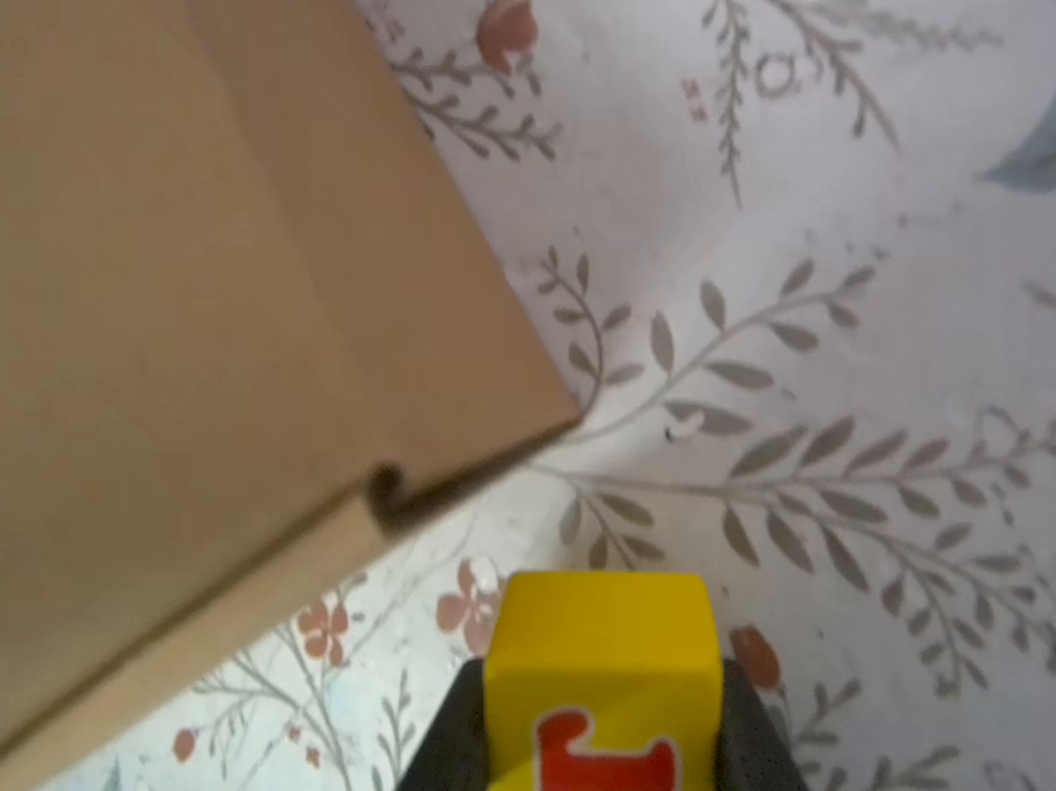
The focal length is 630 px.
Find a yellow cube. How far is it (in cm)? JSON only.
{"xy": [606, 651], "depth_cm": 7.8}
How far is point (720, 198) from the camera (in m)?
0.097
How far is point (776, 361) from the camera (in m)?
0.095
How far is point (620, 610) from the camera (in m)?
0.084
